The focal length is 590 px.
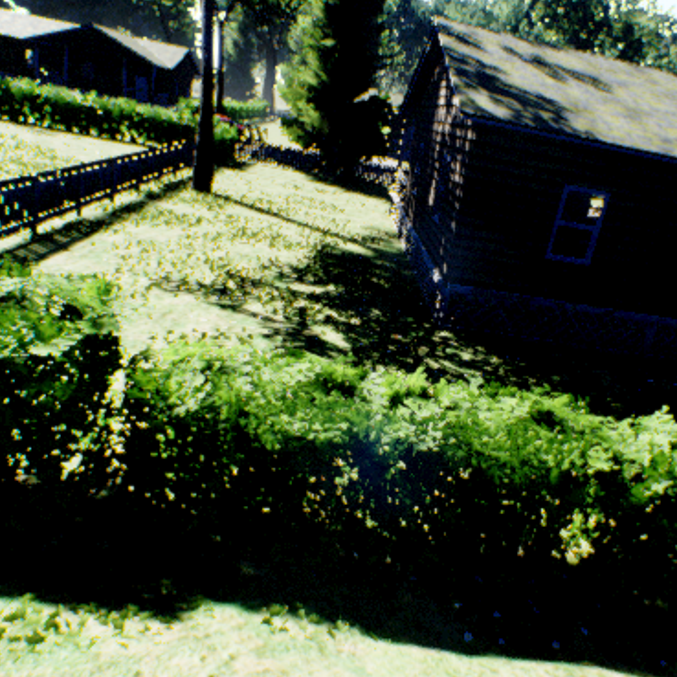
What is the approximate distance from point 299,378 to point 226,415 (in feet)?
2.46

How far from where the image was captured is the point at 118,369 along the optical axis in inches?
226

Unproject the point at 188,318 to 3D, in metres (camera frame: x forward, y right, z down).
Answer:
(11.42, -2.71, -0.38)

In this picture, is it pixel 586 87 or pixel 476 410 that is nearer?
pixel 476 410

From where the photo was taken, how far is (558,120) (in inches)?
417

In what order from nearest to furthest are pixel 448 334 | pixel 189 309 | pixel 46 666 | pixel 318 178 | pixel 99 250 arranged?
pixel 46 666 < pixel 189 309 < pixel 448 334 < pixel 99 250 < pixel 318 178

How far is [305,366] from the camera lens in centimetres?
574

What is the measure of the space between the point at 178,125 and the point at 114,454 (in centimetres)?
3271

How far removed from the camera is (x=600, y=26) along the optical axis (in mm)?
47225

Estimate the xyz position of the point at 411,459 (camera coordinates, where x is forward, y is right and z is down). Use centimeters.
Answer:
(514, 67, 107)

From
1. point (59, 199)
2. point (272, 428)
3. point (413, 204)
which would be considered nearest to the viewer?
point (272, 428)

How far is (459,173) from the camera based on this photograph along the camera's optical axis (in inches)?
490

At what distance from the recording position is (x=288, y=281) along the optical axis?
14.6 m

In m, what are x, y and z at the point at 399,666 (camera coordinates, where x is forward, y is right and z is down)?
(4.18, 0.45, 2.36)

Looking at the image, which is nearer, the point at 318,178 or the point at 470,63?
the point at 470,63

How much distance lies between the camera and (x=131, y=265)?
1397cm

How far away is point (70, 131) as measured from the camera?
117ft

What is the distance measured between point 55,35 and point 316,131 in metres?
36.5

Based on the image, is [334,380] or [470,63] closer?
[334,380]

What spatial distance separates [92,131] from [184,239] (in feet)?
80.0

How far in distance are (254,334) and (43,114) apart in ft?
101

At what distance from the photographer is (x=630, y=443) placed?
557 cm

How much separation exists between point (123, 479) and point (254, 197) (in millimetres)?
21120
